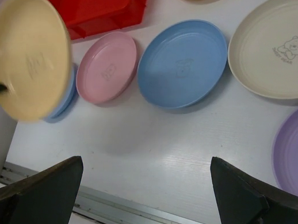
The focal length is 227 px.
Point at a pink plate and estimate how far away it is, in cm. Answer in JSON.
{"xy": [107, 66], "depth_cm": 59.8}
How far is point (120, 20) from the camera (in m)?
0.57
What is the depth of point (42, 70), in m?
0.37
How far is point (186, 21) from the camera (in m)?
0.48
